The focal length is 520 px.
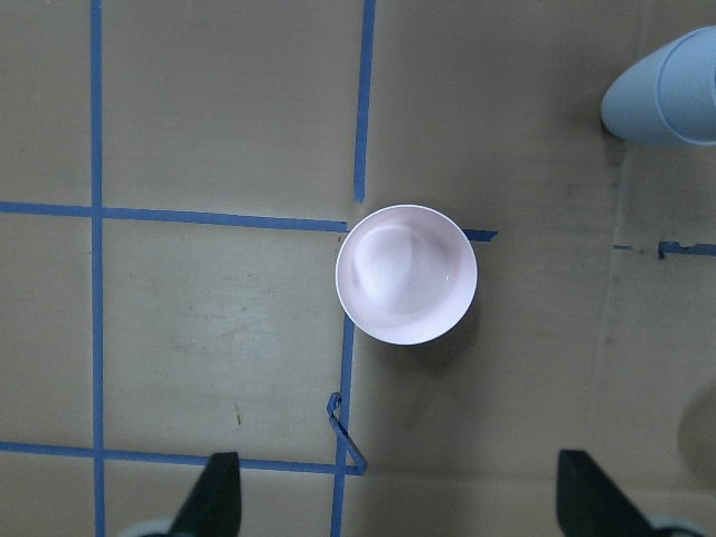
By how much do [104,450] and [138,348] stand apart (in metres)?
0.112

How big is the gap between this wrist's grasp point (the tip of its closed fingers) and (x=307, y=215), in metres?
0.338

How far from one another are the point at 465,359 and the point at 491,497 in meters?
0.144

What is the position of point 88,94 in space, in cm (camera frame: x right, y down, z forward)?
(-24.5, -15.5, 46.2)

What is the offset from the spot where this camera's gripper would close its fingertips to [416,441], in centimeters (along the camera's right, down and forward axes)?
(4.1, 11.1, 34.3)

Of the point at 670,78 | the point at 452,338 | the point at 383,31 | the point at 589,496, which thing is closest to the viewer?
the point at 589,496

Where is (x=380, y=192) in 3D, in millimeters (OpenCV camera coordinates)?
(16, -68, 471)

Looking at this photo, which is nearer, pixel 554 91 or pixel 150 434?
pixel 554 91

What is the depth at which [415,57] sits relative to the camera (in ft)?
1.489

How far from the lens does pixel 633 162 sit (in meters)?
0.464

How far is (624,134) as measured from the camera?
0.439 metres

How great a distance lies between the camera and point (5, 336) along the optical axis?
494 millimetres

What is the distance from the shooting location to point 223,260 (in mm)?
481

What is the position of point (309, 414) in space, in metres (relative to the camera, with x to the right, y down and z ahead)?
(-0.052, 0.142, 0.502)

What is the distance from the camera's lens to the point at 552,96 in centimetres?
45.7

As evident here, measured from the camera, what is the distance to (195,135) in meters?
0.466

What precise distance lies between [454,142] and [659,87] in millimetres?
163

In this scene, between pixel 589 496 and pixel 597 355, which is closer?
pixel 589 496

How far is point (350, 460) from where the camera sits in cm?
50.8

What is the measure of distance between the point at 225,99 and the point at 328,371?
26.8 cm

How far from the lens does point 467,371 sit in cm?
49.4

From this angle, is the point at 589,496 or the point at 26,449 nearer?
the point at 589,496

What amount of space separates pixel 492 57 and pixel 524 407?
1.065ft

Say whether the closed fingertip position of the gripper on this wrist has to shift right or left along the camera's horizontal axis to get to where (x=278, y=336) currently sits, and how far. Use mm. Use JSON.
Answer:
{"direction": "left", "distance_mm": 92}

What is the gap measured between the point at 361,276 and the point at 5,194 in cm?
33.8

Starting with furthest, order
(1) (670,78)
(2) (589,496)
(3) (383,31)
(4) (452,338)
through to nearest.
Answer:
(4) (452,338) > (3) (383,31) > (1) (670,78) > (2) (589,496)

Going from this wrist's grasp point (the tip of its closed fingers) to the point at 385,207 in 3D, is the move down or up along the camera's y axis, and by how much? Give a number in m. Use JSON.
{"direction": "up", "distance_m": 0.114}
